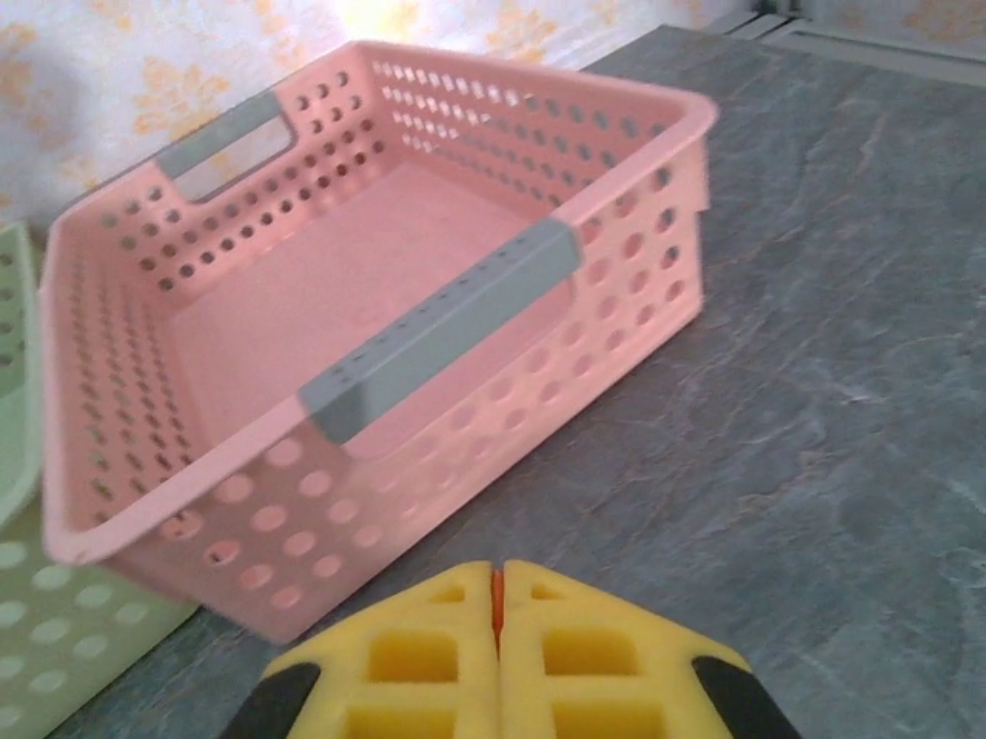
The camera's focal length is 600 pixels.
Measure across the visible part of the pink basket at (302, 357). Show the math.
Real size ≈ 20.7 cm
Edges: (46, 532), (614, 80)
Size in pixels = √((614 − 46)² + (532 − 80)²) = 726 px
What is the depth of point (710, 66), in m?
0.37
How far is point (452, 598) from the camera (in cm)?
8.0
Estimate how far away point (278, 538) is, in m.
0.16
